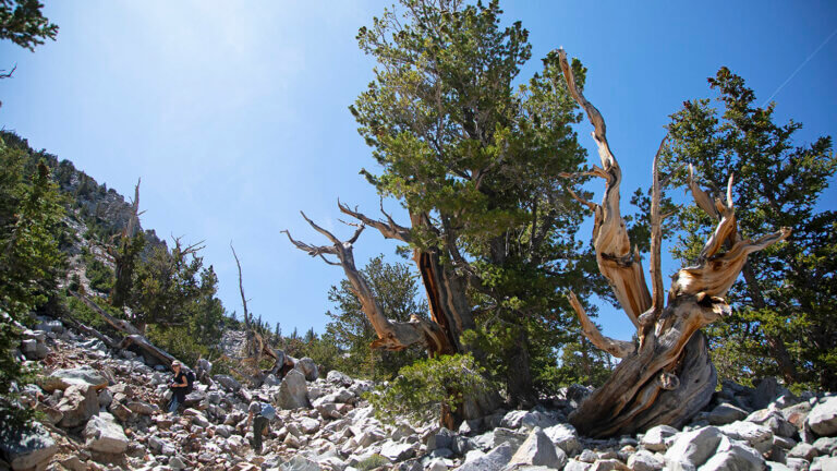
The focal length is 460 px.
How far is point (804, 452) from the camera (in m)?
4.582
